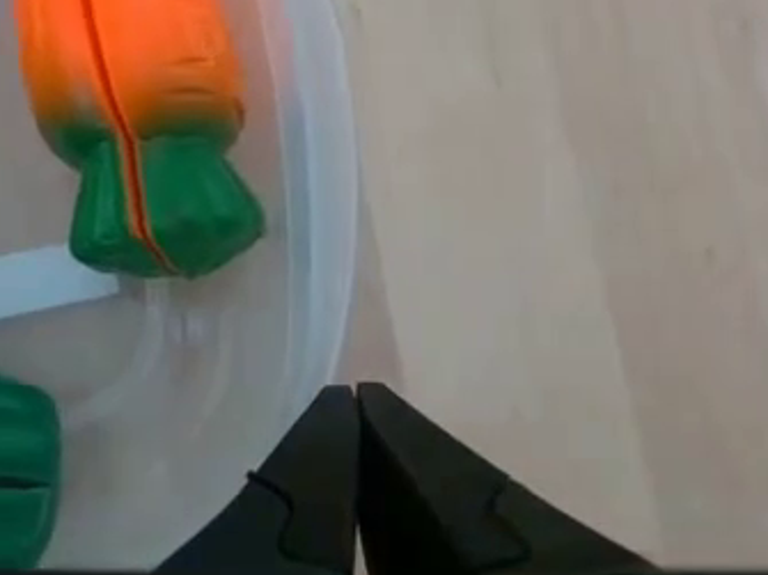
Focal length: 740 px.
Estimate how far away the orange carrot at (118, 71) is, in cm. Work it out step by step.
Physical size ≈ 3.5 cm
Opposite edges: (29, 94), (235, 42)
Apparent size = √((235 - 29)² + (94 - 42)²) = 212 px
Depth = focal length · physical size / apparent size = 740 · 3.5 / 212 = 12.2 cm
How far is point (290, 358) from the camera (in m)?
0.151
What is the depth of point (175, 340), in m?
0.150
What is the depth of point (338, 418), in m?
0.090
